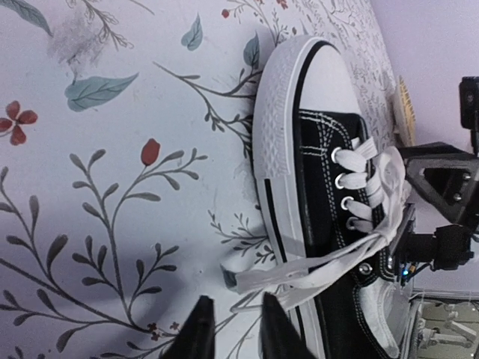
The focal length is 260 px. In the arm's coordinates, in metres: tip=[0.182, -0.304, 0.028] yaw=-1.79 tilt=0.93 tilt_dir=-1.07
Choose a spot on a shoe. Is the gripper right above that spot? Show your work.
Shoe: pixel (331, 203)
Spot straight below the gripper: (202, 291)
Gap right in the picture ≈ 0.067 m
Gap up in the picture ≈ 0.040 m
Picture right, in the arm's axes = (cos(yaw), sin(yaw)) = (cos(-1.79), sin(-1.79)) = (-0.217, -0.976)
Picture up, in the arm's axes = (-sin(yaw), cos(yaw)) = (0.976, -0.217)
Move = gap right * picture right + gap up * picture up = 0.067 * (-0.217, -0.976) + 0.040 * (0.976, -0.217) = (0.025, -0.074) m
Target = tip + move = (0.182, -0.304) + (0.025, -0.074) = (0.207, -0.378) m
Distance to move = sqrt(0.025^2 + (-0.074)^2) = 0.078 m
Lined up (within 0.02 m)? 0.078 >= 0.02, so no
